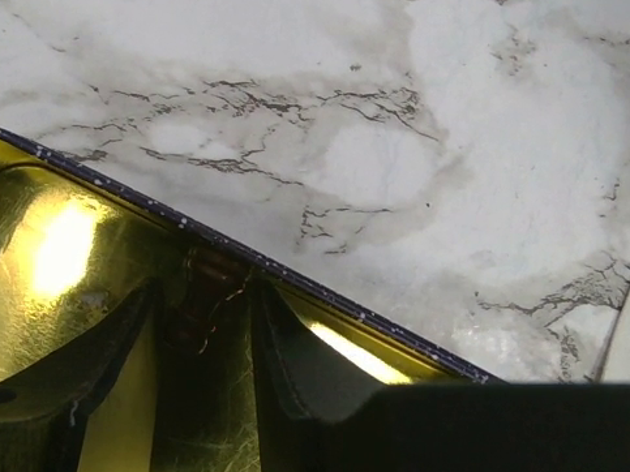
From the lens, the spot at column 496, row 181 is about 18.8 centimetres away.
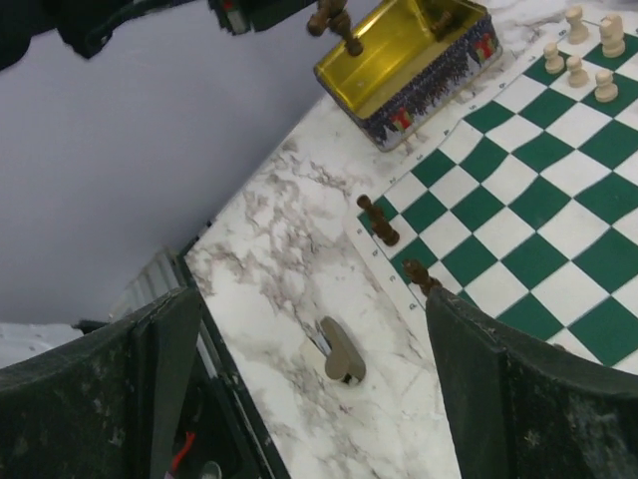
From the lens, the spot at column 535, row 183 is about 36.4 centimetres away.
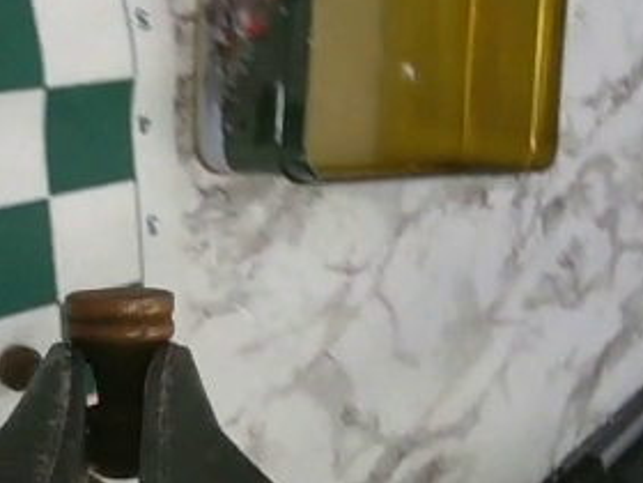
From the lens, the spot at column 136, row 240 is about 35.6 centimetres away.
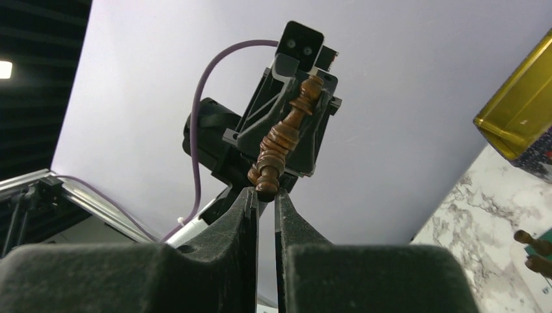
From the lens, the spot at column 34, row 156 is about 250.4 centimetres away.
